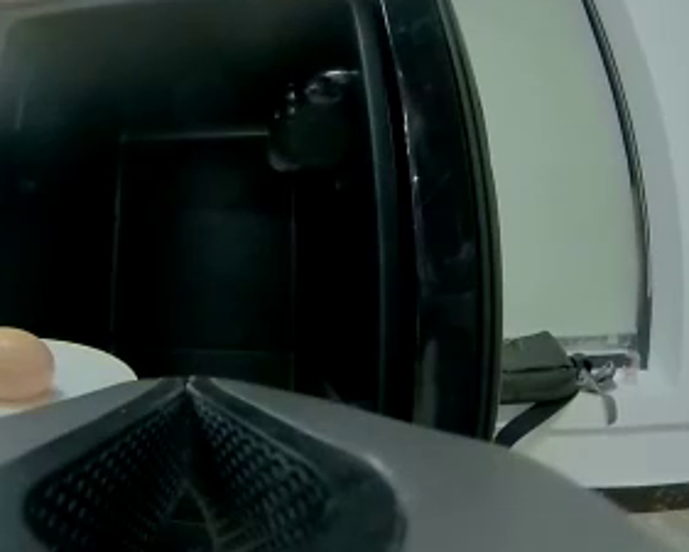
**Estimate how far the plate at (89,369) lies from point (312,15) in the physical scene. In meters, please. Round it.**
0.32 m.

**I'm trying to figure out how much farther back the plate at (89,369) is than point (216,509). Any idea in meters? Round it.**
0.09 m.

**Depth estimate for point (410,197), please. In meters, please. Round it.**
0.25 m.

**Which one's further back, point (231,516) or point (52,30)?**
Point (52,30).

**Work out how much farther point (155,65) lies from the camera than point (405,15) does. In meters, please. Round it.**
0.07 m.

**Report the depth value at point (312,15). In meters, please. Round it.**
0.27 m.

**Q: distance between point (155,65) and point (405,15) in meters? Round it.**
0.24 m.

